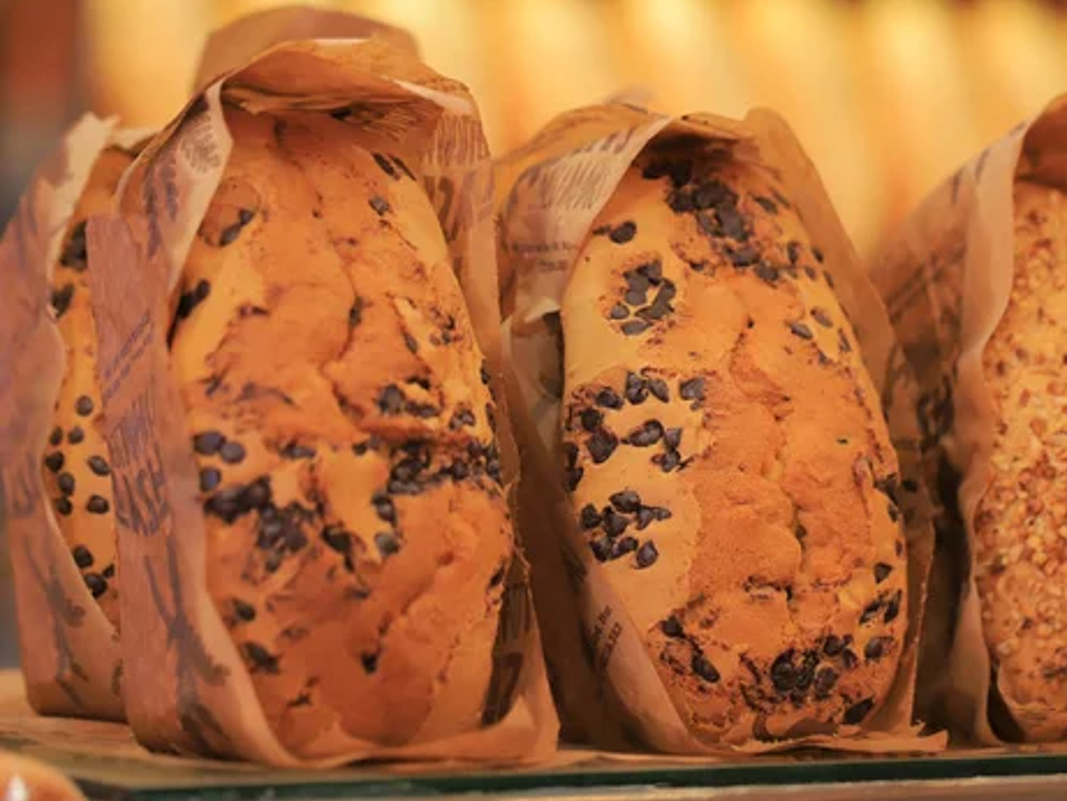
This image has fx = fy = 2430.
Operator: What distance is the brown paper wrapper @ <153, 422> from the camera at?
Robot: 68.6 cm
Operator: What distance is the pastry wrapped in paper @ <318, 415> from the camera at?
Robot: 67.9 cm
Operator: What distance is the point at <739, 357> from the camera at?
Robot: 76.4 cm
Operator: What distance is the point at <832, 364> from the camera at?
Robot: 78.4 cm
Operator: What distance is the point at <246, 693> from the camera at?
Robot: 66.0 cm
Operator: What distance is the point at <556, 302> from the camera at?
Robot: 78.7 cm
